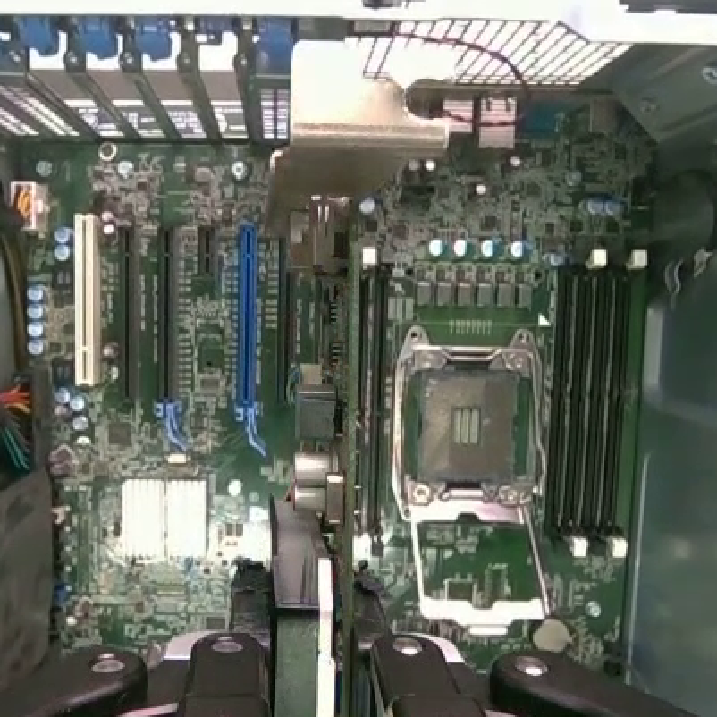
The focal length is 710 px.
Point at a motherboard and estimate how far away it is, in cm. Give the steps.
Location: (428, 342)
Endpoints: (54, 395), (637, 387)
Apparent span = √((637 - 54)² + (395 - 387)²) = 583 px
Real span ≈ 30.4 cm
Distance = focal length × real span / apparent span = 710 × 30.4 / 583 = 37.0 cm
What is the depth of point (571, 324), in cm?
36.1
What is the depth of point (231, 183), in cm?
36.0
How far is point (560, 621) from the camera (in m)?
0.378
